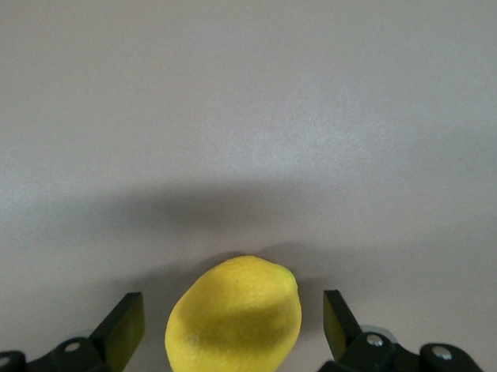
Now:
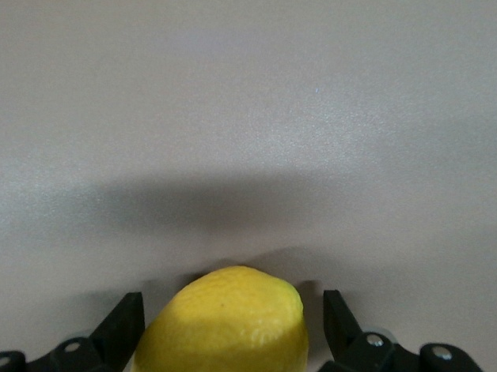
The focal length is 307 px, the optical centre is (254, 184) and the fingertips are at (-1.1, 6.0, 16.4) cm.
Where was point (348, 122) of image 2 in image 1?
[347, 129]
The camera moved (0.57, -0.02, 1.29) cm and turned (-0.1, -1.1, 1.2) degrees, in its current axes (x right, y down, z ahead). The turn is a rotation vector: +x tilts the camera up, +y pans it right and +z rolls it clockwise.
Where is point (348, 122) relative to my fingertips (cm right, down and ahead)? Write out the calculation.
In image 1: (347, 129)
Lens distortion: small
Without the rotation = (347, 129) rotated by (0.1, 1.1, -1.2) degrees = (352, 126)
Disparity in x = 352 − 348 = 4 px, too small to triangulate
Depth ≈ 15.9 cm
Right of the camera = (x − centre x) × depth ÷ focal length = (348 − 254) × 15.9 ÷ 307 = 4.9 cm
Down from the camera = (y − centre y) × depth ÷ focal length = (122 − 184) × 15.9 ÷ 307 = -3.2 cm
Offset = (right, down, depth) − fingertips = (4.9, -3.2, 15.9) − (-1.1, 6.0, 16.4) = (6.0, -9.2, -0.5) cm
Would the fingertips close on that exact spot? no
